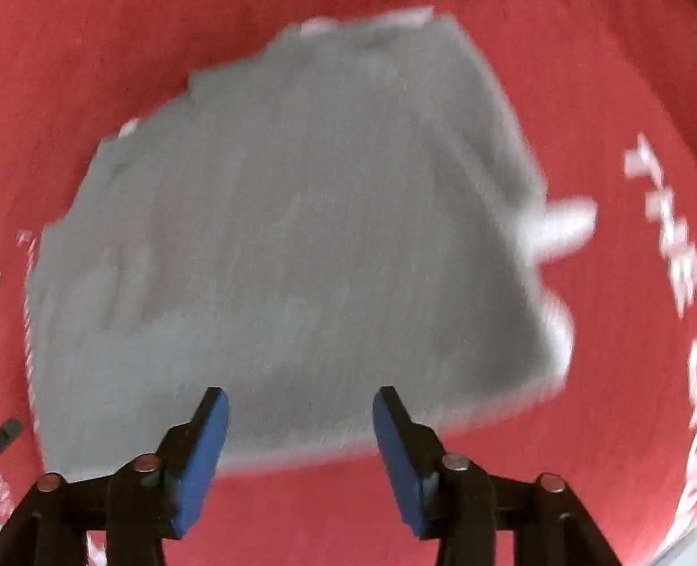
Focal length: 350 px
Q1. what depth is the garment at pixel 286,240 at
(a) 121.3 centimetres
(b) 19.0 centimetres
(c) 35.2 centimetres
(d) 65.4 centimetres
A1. (b)

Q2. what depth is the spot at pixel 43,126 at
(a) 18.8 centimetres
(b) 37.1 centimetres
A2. (a)

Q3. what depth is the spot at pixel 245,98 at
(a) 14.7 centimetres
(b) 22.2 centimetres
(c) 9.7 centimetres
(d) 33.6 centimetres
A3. (b)

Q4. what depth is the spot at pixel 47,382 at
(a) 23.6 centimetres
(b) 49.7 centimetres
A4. (a)

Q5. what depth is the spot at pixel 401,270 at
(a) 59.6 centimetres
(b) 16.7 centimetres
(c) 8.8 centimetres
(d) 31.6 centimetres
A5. (b)

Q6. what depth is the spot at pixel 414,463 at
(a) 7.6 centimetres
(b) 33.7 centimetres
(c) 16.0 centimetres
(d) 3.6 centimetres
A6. (a)

